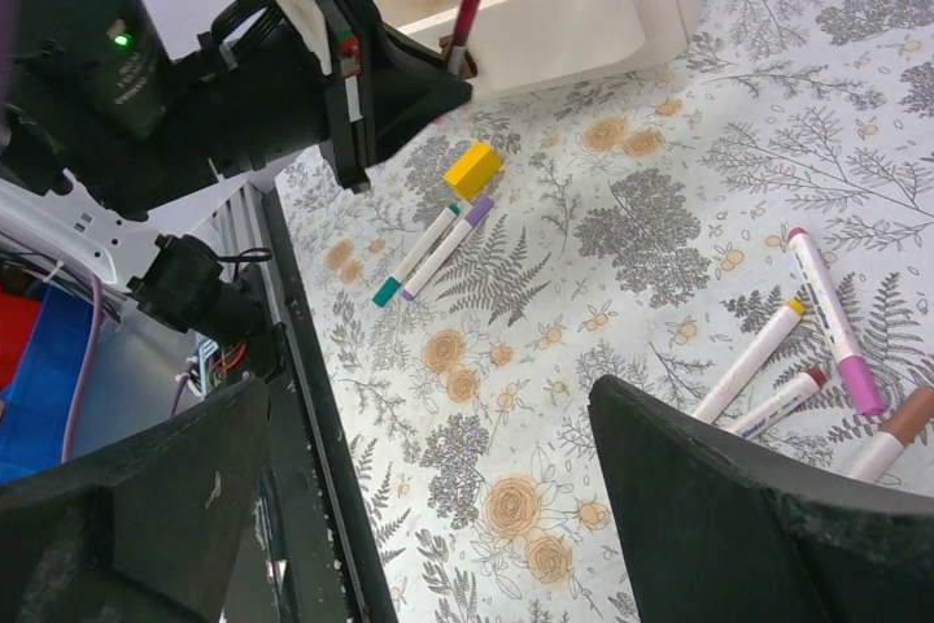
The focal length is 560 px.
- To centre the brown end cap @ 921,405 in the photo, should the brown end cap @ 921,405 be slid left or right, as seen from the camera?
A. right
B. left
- B
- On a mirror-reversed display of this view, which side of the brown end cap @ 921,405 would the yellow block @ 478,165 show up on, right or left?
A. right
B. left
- A
